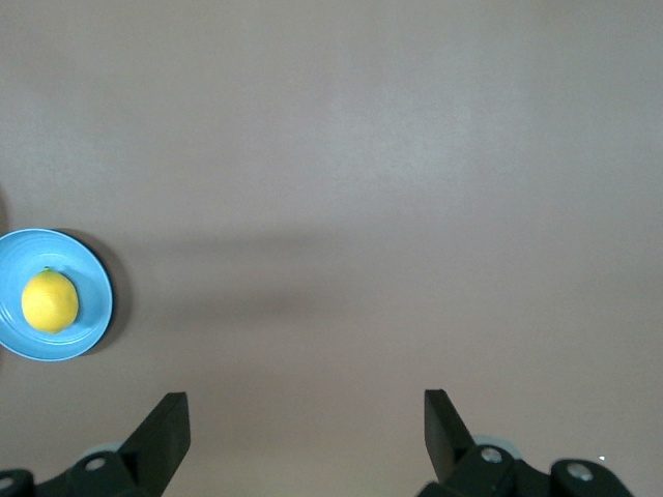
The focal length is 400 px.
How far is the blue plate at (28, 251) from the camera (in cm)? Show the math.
Real span ≈ 19.4 cm
Opposite edges: (56, 231), (56, 360)
Span in the image = 360 - 231 = 129 px
Depth = focal length · real span / span in the image = 400 · 19.4 / 129 = 60.2 cm
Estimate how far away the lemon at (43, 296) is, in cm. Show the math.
Real span ≈ 7.8 cm
Opposite edges: (29, 281), (70, 323)
Span in the image = √((70 - 29)² + (323 - 281)²) = 59 px
Depth = focal length · real span / span in the image = 400 · 7.8 / 59 = 52.9 cm
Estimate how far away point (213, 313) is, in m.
0.601
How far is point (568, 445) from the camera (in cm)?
63.0
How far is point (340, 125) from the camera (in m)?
0.559
